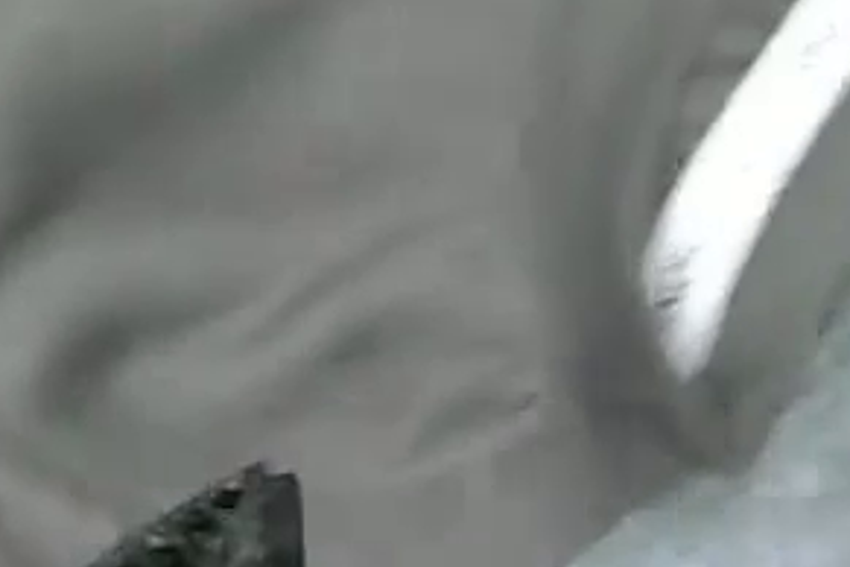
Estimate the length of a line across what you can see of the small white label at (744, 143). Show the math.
Actual size ≈ 1.4 cm
Endpoints: (712, 125), (793, 172)
Size in the image = √((793 - 712)² + (172 - 125)²) = 94 px
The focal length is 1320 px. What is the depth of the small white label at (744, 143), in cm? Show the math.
Depth = focal length × actual size / size in the image = 1320 × 1.4 / 94 = 19.7 cm
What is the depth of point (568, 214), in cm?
20.1
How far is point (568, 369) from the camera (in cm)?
20.7
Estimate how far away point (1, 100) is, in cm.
19.5
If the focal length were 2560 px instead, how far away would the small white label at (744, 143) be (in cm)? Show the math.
Depth = focal length × actual size / size in the image = 2560 × 1.4 / 94 = 38.1 cm
